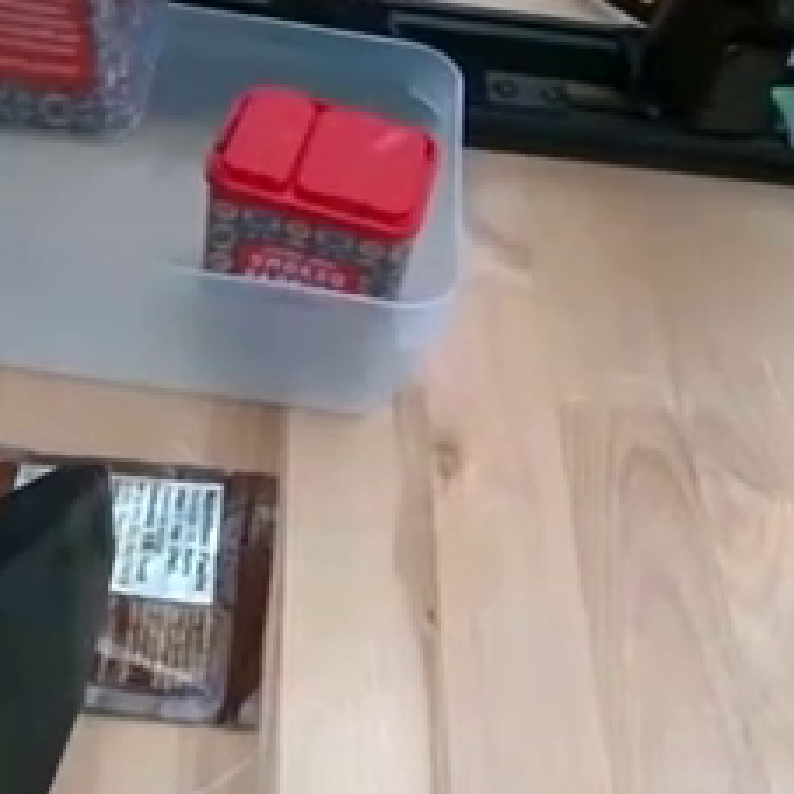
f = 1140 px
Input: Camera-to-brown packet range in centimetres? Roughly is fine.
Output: 34 cm
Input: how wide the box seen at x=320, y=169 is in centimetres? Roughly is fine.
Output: 7 cm
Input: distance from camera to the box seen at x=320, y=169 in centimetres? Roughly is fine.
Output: 33 cm
